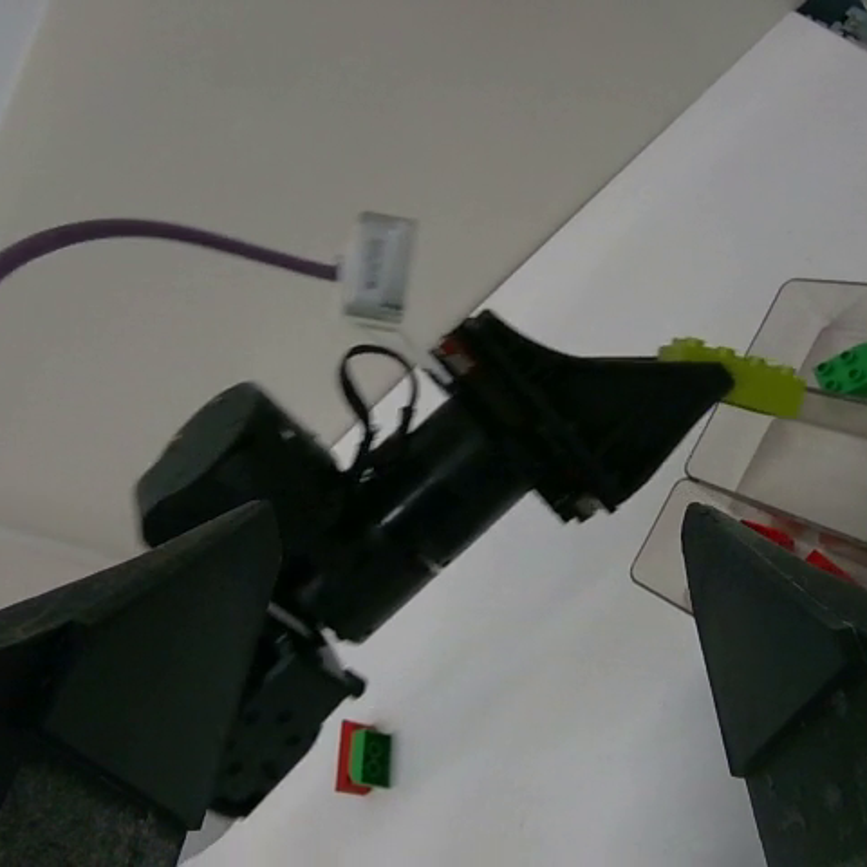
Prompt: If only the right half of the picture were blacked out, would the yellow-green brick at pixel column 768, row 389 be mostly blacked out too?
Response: yes

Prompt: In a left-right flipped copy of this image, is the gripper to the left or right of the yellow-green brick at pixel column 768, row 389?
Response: right

